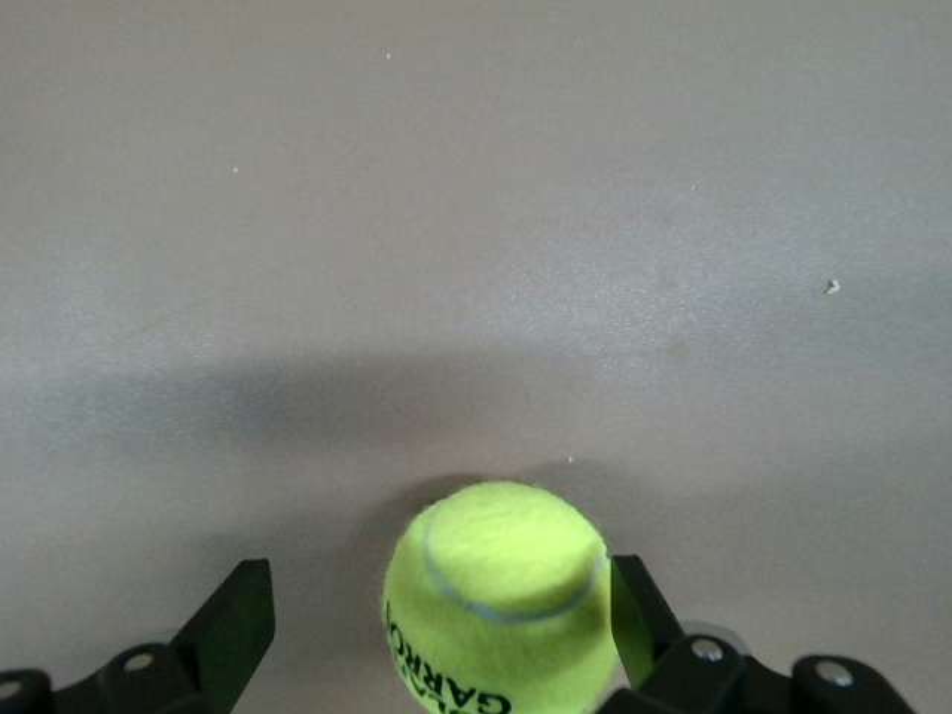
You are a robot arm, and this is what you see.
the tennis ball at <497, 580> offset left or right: right by 0.6 inches
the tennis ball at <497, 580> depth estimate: 5.8 inches
